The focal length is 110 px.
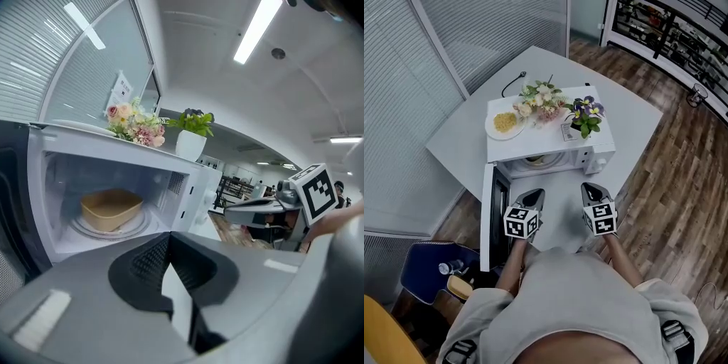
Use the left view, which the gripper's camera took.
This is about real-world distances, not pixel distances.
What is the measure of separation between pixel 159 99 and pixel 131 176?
2.446 metres

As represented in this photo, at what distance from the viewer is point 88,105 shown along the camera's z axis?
0.506m

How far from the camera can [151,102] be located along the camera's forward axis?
5.811ft

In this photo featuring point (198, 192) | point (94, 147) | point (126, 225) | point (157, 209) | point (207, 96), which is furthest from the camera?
point (207, 96)

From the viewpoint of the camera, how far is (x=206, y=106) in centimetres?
223.0

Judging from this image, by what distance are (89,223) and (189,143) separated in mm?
313

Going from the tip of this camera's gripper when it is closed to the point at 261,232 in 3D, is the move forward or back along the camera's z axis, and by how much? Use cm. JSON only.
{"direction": "forward", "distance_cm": 6.2}

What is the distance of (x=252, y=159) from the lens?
12.544ft

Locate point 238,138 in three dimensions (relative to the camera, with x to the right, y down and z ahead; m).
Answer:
(2.011, -1.495, 3.445)

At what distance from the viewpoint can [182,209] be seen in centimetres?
30.4

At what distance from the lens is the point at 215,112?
226.3 cm

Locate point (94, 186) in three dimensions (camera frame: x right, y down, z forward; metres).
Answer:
(-0.327, 0.019, 0.325)

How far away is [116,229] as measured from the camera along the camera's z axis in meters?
0.214

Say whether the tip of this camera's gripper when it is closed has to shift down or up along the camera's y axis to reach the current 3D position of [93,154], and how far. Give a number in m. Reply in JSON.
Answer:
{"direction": "up", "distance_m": 0.087}

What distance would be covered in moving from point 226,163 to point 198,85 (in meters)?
2.690

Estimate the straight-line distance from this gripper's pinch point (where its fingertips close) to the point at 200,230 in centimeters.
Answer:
36.2

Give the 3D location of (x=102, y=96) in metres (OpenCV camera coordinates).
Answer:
(-0.635, -0.708, 0.585)

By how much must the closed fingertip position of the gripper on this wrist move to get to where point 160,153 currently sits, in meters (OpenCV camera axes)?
(-0.033, -0.103, 0.073)

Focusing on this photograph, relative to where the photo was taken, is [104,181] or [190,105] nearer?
[104,181]

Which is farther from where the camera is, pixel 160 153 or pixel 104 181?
pixel 104 181

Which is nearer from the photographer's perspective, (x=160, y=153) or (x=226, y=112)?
(x=160, y=153)

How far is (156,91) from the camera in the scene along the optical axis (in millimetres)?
1777

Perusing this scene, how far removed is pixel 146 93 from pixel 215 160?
123.02 inches

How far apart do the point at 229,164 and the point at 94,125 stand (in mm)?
4008

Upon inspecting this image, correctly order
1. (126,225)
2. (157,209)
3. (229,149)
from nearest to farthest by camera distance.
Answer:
(126,225) → (157,209) → (229,149)

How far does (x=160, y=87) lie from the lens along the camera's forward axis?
5.584ft

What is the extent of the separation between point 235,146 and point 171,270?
4.332m
